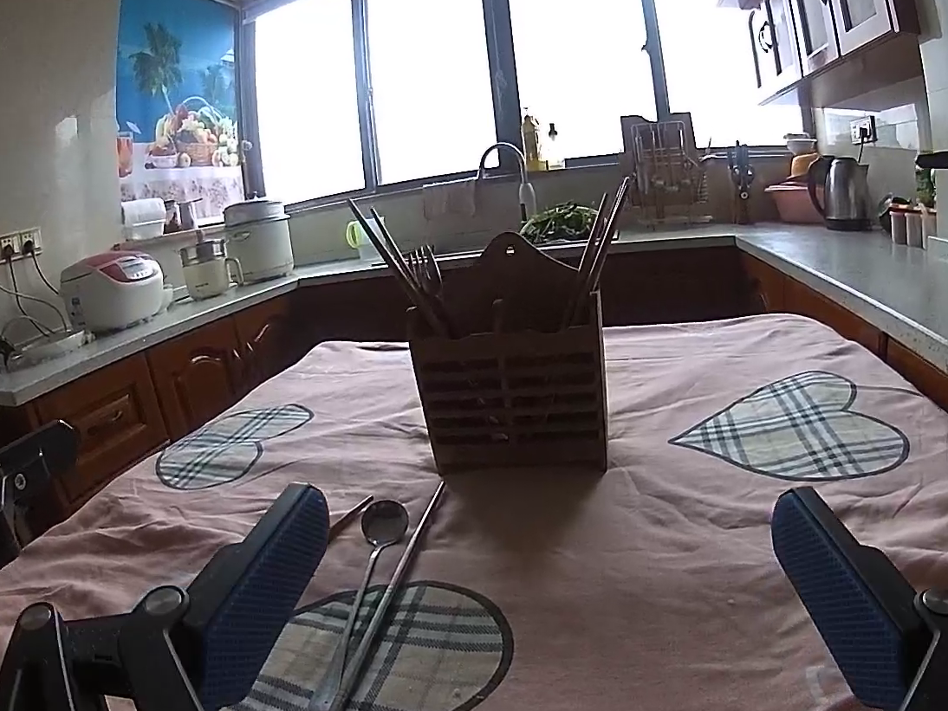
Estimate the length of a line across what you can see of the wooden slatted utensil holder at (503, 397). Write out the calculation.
Physical span ≈ 18.9 cm
Opposite edges: (502, 235), (512, 466)
Apparent span = √((512 - 502)² + (466 - 235)²) = 231 px
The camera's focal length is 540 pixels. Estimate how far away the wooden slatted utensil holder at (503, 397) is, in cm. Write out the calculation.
Depth = focal length · physical span / apparent span = 540 · 18.9 / 231 = 44.2 cm
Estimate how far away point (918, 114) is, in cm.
112.7
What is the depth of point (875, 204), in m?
1.416
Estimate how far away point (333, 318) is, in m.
1.682
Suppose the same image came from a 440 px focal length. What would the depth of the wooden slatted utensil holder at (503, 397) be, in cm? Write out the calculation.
Depth = focal length · physical span / apparent span = 440 · 18.9 / 231 = 36.0 cm
